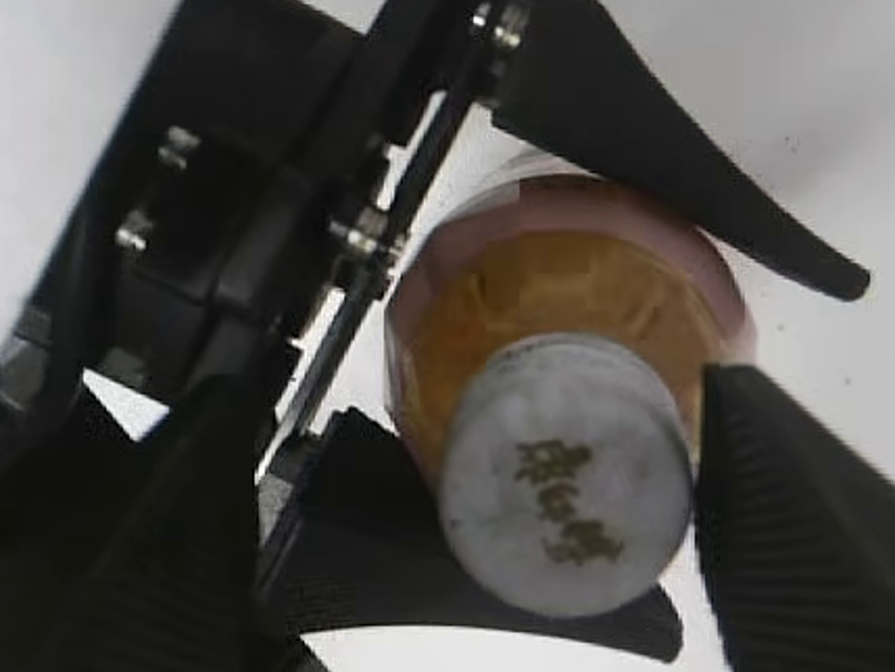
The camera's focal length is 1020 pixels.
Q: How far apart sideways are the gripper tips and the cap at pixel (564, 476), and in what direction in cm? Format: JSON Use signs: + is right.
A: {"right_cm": 0.9}
